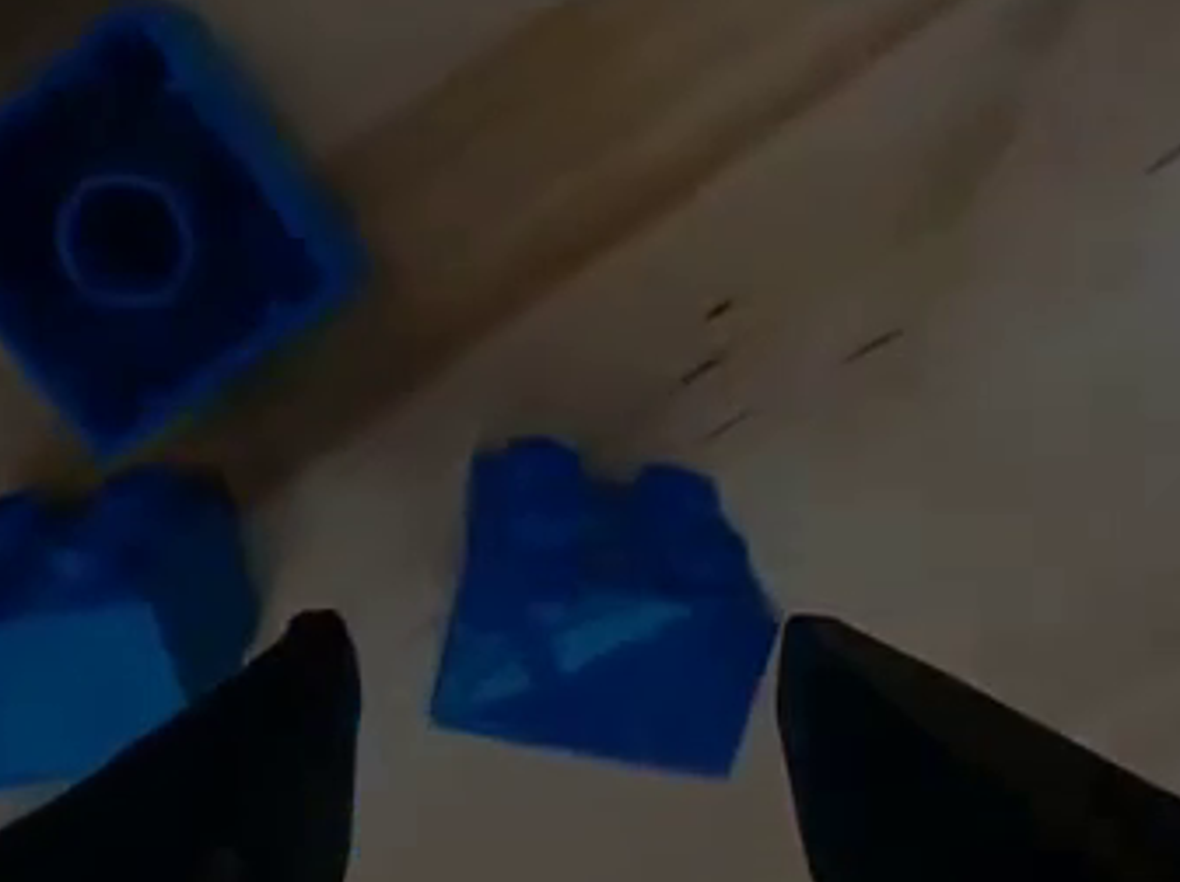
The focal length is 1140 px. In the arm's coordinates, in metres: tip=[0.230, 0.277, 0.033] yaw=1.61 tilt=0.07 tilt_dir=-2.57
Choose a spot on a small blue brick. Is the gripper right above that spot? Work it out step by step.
Small blue brick: at (597, 607)
Going straight down, the gripper lands at: (584, 668)
Offset right in the picture ≈ 0.001 m
Offset up in the picture ≈ 0.007 m
Picture right, in the arm's axes = (cos(yaw), sin(yaw)) = (cos(1.61), sin(1.61)) = (-0.039, 0.999)
Picture up, in the arm's axes = (-sin(yaw), cos(yaw)) = (-0.999, -0.039)
Move = offset right × picture right + offset up × picture up = 0.001 × (-0.039, 0.999) + 0.007 × (-0.999, -0.039) = (-0.007, 0.001) m
Goal = tip + move = (0.230, 0.277) + (-0.007, 0.001) = (0.223, 0.278) m
Length of the move = √((-0.007)² + 0.001²) = 0.007 m
Lined up (within 0.02 m)? 0.007 < 0.02, so yes
